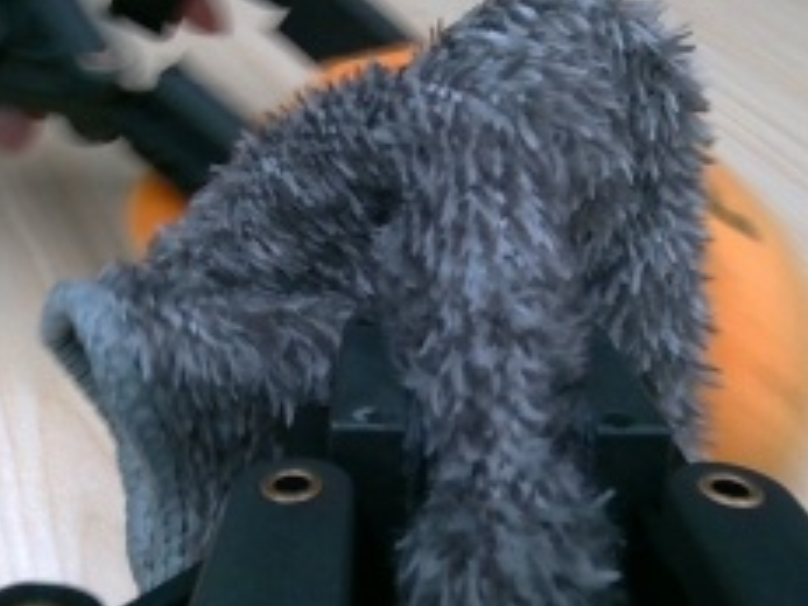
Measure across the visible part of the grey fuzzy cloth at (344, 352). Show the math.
Real span ≈ 8.9 cm
Opposite edges: (57, 352), (701, 352)
Span in pixels = 701 - 57 = 644 px
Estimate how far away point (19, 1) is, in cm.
13.5
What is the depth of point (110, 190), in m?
0.258
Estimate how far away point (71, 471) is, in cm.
18.6
